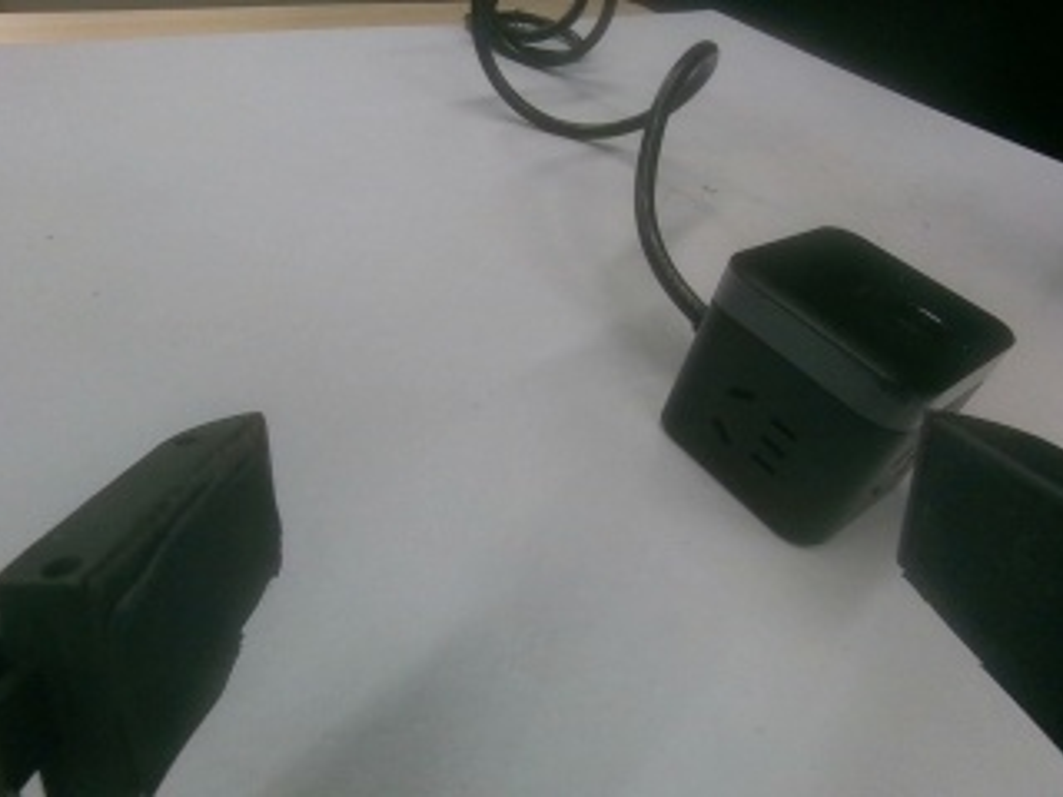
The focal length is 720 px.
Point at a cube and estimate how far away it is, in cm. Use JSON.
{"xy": [832, 376], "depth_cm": 16.6}
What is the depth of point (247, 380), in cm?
19.7
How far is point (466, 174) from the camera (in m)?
0.312
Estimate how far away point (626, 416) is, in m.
0.219
